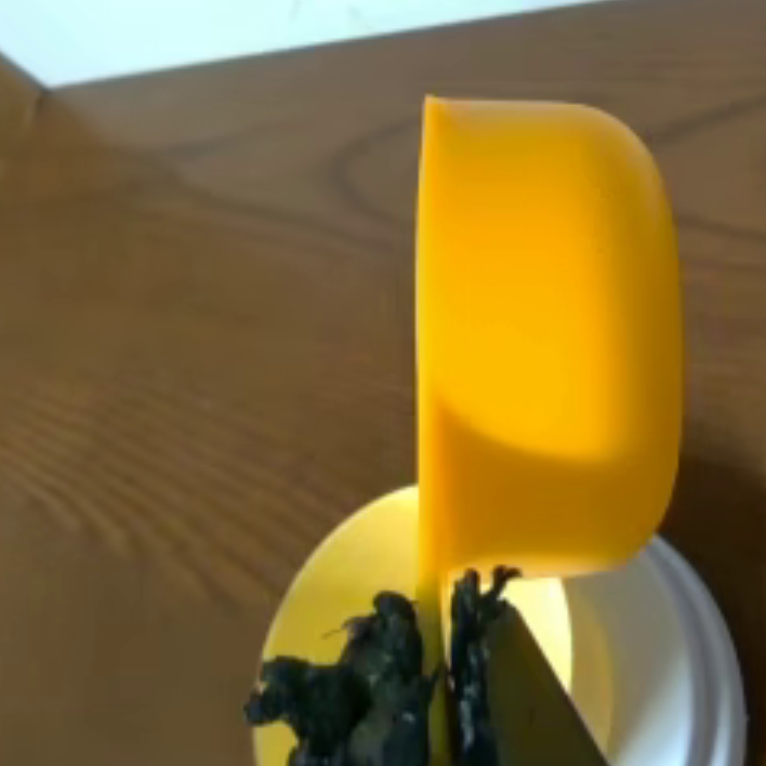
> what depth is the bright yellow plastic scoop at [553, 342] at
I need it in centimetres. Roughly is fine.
approximately 10 cm
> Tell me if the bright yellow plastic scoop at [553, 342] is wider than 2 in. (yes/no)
no
